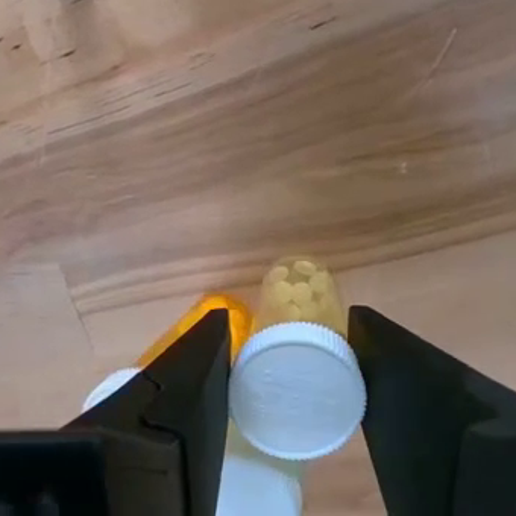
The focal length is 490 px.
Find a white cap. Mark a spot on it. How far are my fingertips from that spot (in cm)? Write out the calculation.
Where the fingertips would meet: at (295, 326), depth ≈ 10.9 cm
White cap: at (296, 389), depth ≈ 8.8 cm
Ahead = object depth − fingertip depth = 8.8 − 10.9 = -2.1 cm
Right of the fingertips ≈ -0.2 cm
Down from the fingertips ≈ 0.8 cm
Total distance = √(ahead² + right² + down²) = √((-2.1)² + (-0.2)² + 0.8²) = 2.3 cm
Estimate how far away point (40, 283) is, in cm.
17.8
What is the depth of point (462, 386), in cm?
6.9
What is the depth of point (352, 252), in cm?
14.8
